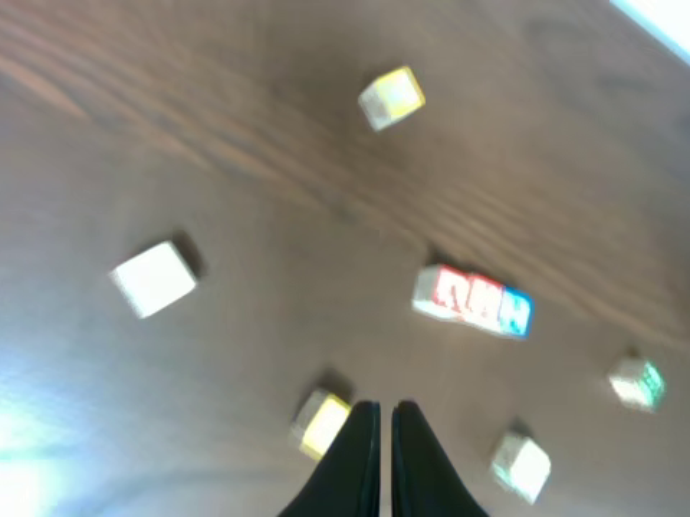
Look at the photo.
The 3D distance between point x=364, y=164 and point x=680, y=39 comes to 47.2 cm.
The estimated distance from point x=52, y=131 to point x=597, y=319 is 45.7 cm.
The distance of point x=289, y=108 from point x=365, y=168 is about 6.9 cm.
